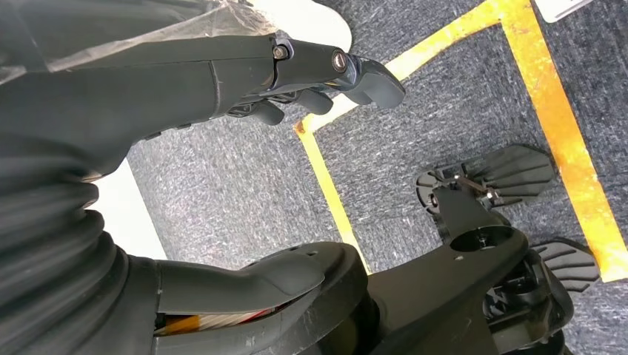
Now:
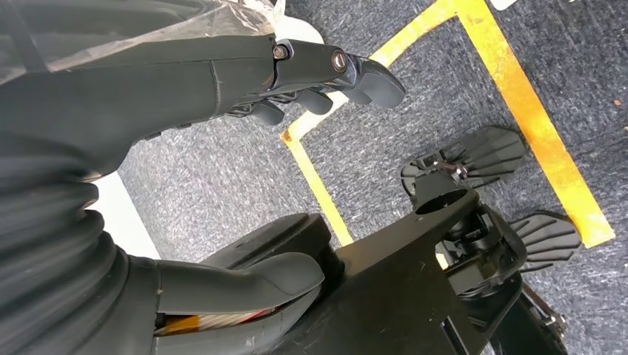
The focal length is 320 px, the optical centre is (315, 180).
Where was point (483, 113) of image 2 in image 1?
[514, 130]
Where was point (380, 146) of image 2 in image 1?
[398, 150]
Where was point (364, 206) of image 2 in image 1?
[373, 209]
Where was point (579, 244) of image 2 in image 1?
[597, 277]
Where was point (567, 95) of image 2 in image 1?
[609, 122]
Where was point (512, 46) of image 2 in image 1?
[556, 63]
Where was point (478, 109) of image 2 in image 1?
[508, 125]
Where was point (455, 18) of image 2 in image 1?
[498, 25]
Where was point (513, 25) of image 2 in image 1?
[561, 40]
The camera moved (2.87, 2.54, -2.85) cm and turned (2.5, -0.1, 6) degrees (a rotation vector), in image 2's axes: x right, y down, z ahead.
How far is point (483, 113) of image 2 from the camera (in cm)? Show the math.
In image 1: (514, 130)
Lens distortion: small
Corrected for the turn = (514, 130) rotated by (-2.5, 0.1, -6) degrees = (508, 124)
Parallax in x = 508 − 483 = 25 px
Pixels from centre = 508 − 315 = 193 px
Depth = (focal length × move right − pixels from centre × move ahead) ÷ parallax = (320 × 2.87 − 193 × (-2.85)) ÷ 25 = (918.4 − (-550.05)) ÷ 25 = 1468.45 ÷ 25 = 58.7 cm
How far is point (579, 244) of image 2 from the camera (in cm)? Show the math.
In image 1: (597, 277)
Lens distortion: small
Corrected for the turn = (597, 277) rotated by (-2.5, 0.1, -6) degrees = (611, 262)
Parallax in x = 611 − 579 = 32 px
Pixels from centre = 611 − 315 = 296 px
Depth = (focal length × move right − pixels from centre × move ahead) ÷ parallax = (320 × 2.87 − 296 × (-2.85)) ÷ 32 = (918.4 − (-843.6)) ÷ 32 = 1762 ÷ 32 = 55.1 cm
